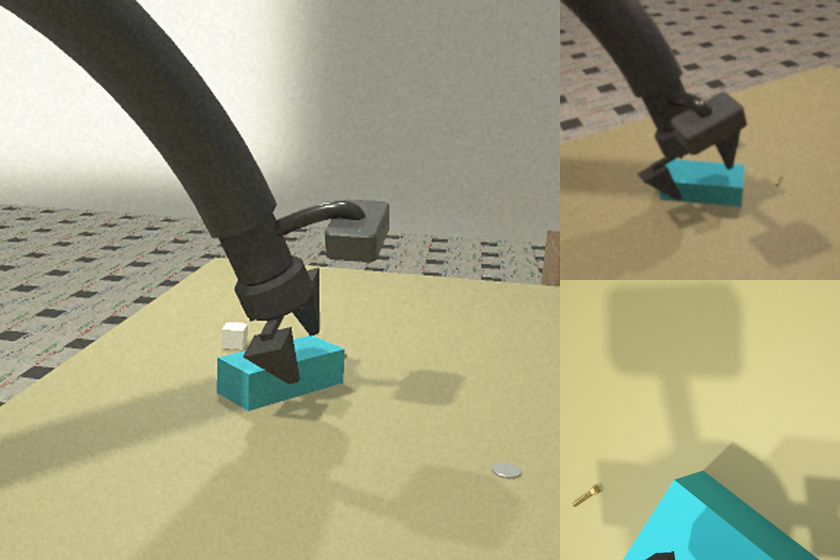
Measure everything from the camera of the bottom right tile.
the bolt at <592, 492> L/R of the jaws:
Left.
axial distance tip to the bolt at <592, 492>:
5.8 centimetres.
